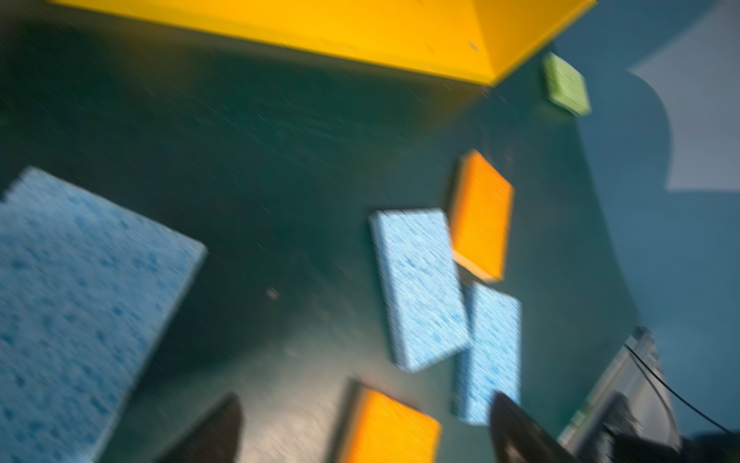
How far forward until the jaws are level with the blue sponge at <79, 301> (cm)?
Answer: 3.8cm.
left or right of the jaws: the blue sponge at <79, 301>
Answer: Left.
